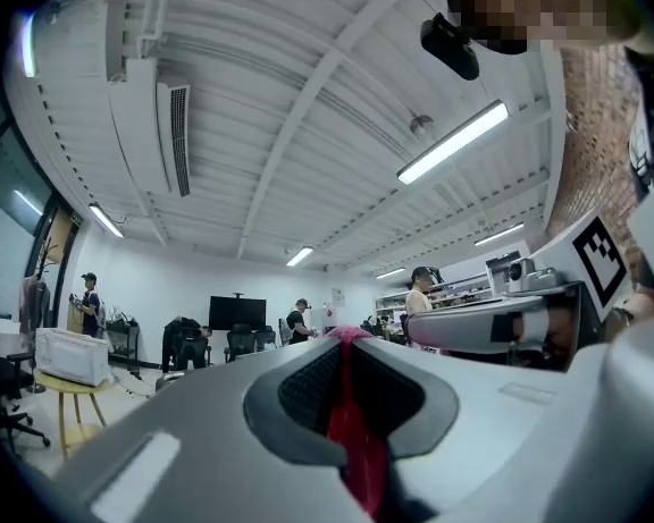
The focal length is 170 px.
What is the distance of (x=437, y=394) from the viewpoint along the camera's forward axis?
0.146 feet

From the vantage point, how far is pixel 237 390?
5.3 cm

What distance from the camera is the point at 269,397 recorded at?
0.052m

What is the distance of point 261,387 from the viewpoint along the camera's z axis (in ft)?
0.187

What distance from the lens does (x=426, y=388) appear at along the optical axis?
0.048m
